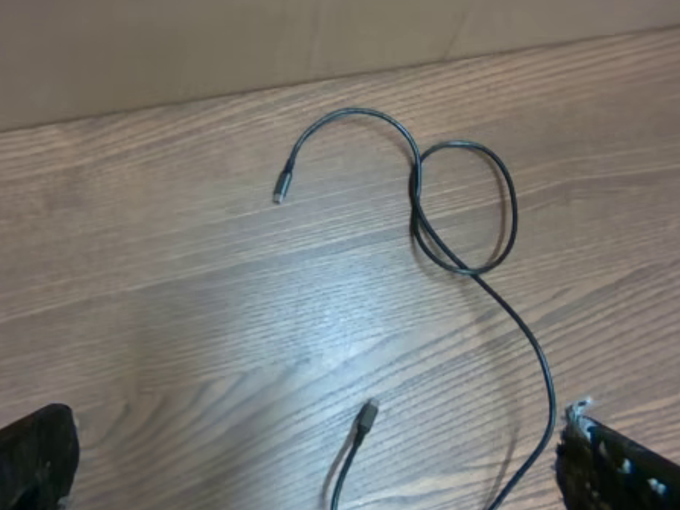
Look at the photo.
**Question:** distance from camera to the point at (x=647, y=325)? Give it in cm.
**Answer:** The point at (x=647, y=325) sits about 48 centimeters away.

**Question:** distance from camera to the point at (x=215, y=363)? Give it in cm.
**Answer:** The point at (x=215, y=363) sits about 40 centimeters away.

**Question:** distance from camera to the point at (x=215, y=372)? Give it in cm.
**Answer:** The point at (x=215, y=372) sits about 40 centimeters away.

**Question:** distance from camera to the point at (x=332, y=404)? Give it in cm.
**Answer:** The point at (x=332, y=404) sits about 41 centimeters away.

**Question:** distance from camera to the point at (x=651, y=157)? Give it in cm.
**Answer:** The point at (x=651, y=157) sits about 53 centimeters away.

